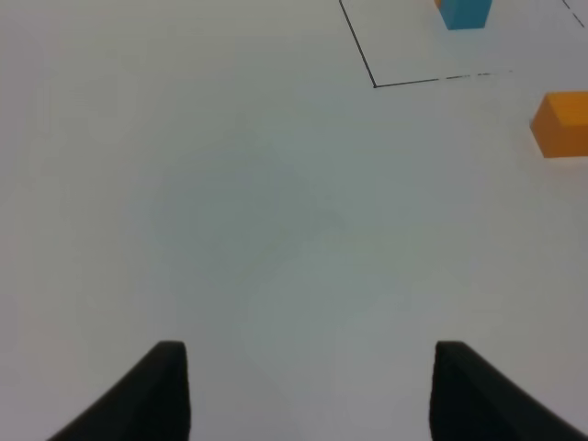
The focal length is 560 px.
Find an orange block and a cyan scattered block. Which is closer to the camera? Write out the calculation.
Orange block: pixel (560, 121), depth ≈ 36.9 cm
Cyan scattered block: pixel (460, 16), depth ≈ 48.4 cm
Depths: 36.9 < 48.4
Closer to the camera: orange block
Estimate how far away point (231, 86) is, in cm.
44.0
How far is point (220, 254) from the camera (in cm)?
33.2
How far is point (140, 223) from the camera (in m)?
0.348
